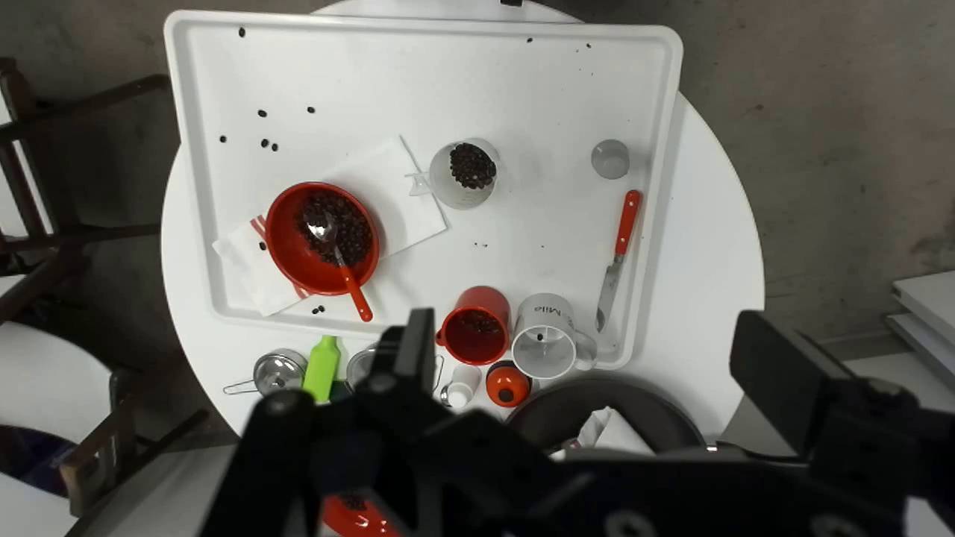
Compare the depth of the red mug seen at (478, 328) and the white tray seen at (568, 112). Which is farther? The red mug sits farther back.
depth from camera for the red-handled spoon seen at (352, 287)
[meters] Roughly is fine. It's 0.76 m away.
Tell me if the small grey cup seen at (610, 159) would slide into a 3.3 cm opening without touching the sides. no
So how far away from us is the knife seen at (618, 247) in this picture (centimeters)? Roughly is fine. That's 73 cm.
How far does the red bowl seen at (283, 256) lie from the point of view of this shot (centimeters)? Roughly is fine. Looks like 77 cm.
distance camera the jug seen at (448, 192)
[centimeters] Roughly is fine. About 74 cm.
